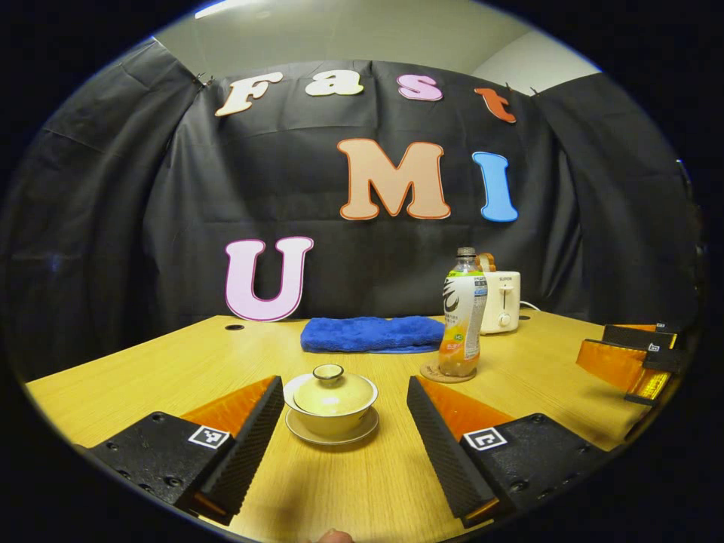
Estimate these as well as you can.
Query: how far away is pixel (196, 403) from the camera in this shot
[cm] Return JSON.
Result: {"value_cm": 20}
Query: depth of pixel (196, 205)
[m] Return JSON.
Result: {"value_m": 0.75}
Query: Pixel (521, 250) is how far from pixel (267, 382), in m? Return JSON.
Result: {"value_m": 0.95}
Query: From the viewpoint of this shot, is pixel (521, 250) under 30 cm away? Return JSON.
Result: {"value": false}
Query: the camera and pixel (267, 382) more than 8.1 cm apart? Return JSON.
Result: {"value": true}
